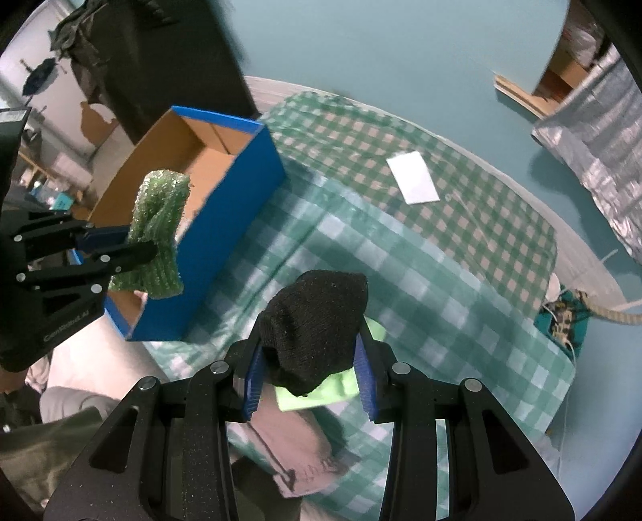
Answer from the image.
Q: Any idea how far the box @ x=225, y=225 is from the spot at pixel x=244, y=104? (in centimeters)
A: ~108.4cm
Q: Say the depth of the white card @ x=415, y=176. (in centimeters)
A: ~68.6cm
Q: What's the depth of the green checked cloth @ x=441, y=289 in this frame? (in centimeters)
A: ~29.1cm
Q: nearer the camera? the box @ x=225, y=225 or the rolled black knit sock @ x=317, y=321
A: the rolled black knit sock
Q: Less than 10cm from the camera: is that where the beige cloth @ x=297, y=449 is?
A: nope
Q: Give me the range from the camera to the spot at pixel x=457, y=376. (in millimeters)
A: ~254mm
